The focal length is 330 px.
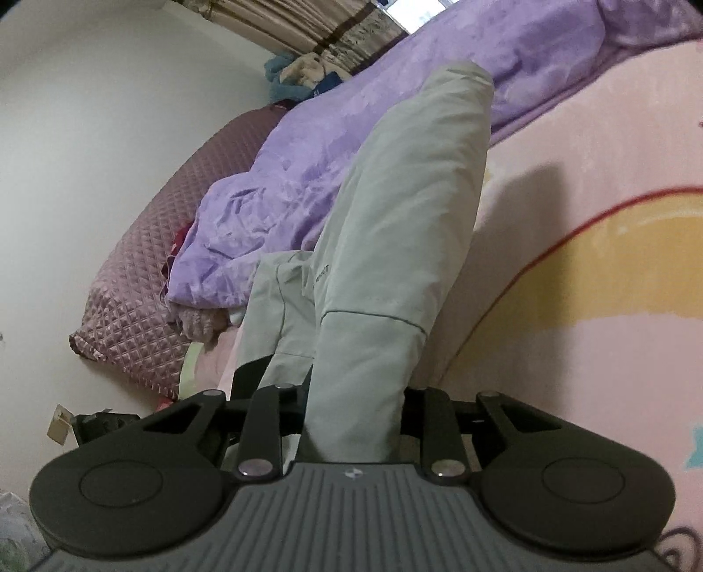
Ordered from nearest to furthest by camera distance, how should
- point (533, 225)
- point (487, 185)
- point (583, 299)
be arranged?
1. point (583, 299)
2. point (533, 225)
3. point (487, 185)

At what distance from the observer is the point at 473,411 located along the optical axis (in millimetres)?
87

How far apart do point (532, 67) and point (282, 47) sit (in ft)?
8.122

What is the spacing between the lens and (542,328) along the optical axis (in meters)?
0.193

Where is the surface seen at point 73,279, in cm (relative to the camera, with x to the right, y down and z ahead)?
(-136.8, -9.4, 115.2)

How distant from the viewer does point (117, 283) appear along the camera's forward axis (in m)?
1.078

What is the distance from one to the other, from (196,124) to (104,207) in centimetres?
85.8

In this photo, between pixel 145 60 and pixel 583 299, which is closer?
pixel 583 299

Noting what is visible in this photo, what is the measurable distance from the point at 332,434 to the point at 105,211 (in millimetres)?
1850

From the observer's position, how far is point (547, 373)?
0.574 ft

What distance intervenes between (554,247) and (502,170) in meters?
0.128

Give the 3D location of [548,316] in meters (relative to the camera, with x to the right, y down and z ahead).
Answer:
(0.129, 0.012, 0.194)

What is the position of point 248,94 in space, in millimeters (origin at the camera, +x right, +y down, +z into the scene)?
(-816, -1552, 2061)

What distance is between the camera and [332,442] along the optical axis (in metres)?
0.091

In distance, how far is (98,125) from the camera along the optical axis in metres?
1.322

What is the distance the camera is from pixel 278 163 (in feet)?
3.573

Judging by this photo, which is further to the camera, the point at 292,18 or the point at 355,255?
the point at 292,18

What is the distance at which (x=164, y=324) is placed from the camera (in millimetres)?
1094

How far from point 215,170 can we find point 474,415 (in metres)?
1.807

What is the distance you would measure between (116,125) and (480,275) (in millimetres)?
2206

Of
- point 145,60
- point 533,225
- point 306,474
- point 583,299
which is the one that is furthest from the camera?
point 145,60

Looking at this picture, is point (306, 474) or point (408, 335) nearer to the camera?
point (306, 474)

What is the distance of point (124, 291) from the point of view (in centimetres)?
107.5
